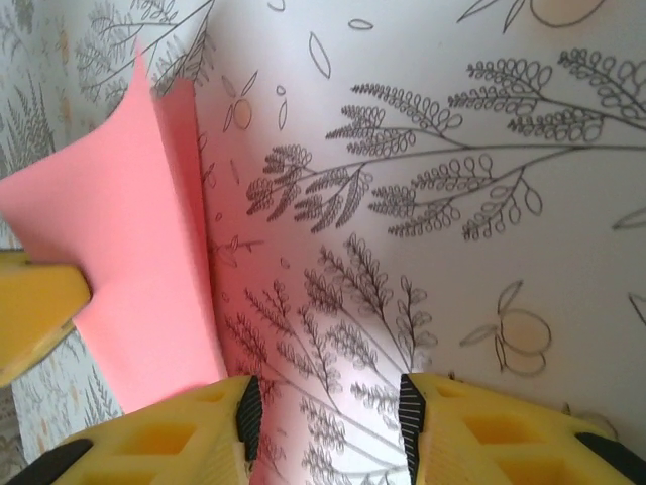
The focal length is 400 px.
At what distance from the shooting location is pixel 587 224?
67 millimetres

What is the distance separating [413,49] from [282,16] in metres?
0.044

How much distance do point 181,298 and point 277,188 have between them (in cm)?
5.8

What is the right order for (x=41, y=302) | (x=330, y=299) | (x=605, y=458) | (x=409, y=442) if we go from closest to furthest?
(x=605, y=458)
(x=409, y=442)
(x=330, y=299)
(x=41, y=302)

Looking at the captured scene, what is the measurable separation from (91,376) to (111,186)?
0.203 metres

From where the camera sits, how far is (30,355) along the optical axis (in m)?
0.139

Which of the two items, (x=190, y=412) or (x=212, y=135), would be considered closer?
(x=190, y=412)

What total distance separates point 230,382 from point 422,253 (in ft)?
0.167

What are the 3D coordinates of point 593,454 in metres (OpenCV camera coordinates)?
(0.039, 0.031, 0.057)

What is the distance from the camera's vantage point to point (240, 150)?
0.418ft

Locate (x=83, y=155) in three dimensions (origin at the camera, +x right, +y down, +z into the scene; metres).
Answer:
(-0.087, -0.031, 0.140)

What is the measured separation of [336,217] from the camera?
0.344 feet

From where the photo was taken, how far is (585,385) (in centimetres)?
7.1

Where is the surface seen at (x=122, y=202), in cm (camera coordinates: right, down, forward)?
(-7.2, -1.4, 13.9)

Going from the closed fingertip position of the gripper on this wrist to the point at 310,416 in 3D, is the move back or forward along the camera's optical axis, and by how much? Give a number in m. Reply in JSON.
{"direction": "forward", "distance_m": 0.031}

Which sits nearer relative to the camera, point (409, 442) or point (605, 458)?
point (605, 458)

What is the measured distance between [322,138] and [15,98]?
32.6 centimetres

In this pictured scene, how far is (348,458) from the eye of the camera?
4.53 inches

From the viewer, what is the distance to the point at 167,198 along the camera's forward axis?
5.27 inches

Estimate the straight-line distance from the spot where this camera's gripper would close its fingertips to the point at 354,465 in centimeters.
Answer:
3.7

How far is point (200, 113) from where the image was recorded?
14.0 centimetres

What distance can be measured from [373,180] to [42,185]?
0.427 feet

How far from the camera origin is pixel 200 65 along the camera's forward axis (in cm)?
13.6

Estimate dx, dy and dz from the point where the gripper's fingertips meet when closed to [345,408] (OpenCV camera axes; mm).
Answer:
(4, 12, 20)

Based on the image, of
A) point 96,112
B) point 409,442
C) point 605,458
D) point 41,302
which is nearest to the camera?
point 605,458

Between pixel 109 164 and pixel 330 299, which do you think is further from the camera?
pixel 109 164

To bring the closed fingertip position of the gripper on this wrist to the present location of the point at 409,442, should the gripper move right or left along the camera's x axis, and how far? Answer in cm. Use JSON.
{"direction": "right", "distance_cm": 1.7}
